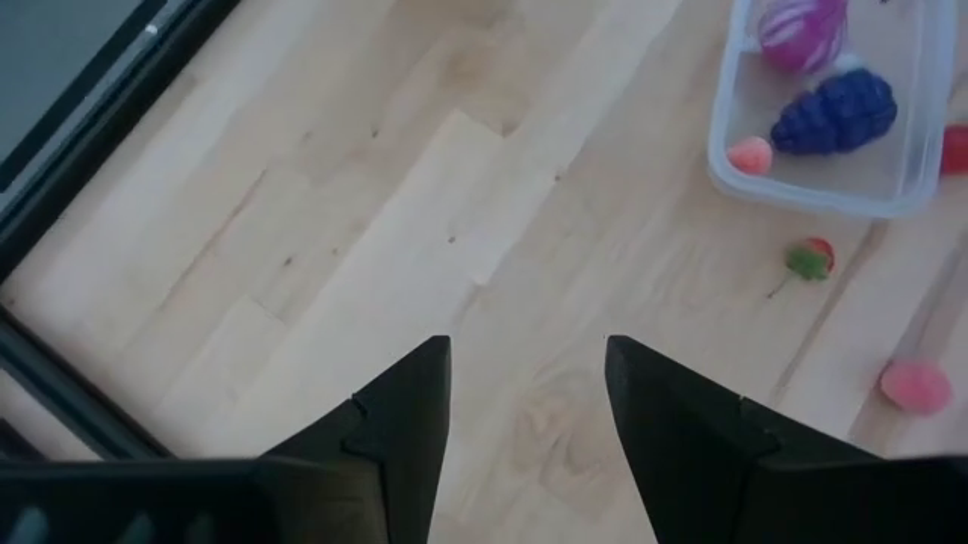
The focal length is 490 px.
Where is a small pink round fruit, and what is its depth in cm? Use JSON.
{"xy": [915, 386], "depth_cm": 27.6}
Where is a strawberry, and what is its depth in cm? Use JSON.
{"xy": [808, 257], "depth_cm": 29.9}
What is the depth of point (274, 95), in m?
0.373
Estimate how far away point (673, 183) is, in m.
0.333
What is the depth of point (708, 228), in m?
0.325
